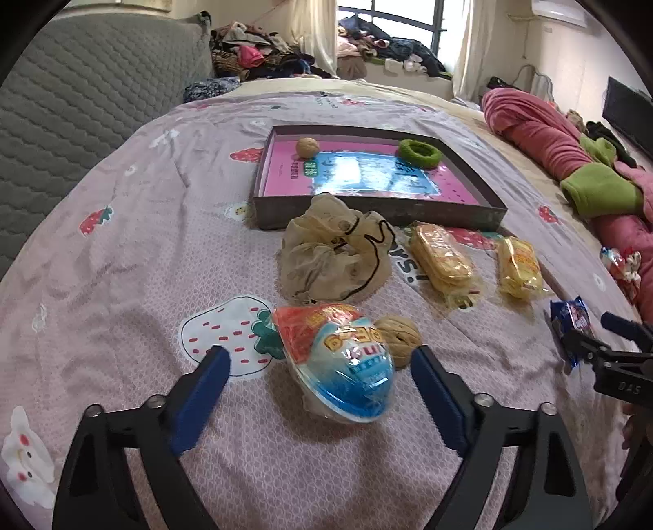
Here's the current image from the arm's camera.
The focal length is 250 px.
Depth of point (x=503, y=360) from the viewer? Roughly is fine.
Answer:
I'd estimate 0.14 metres.
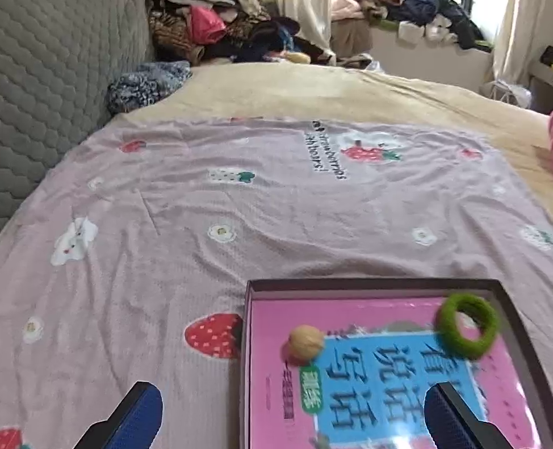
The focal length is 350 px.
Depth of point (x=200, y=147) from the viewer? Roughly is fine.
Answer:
I'd estimate 0.65 metres.
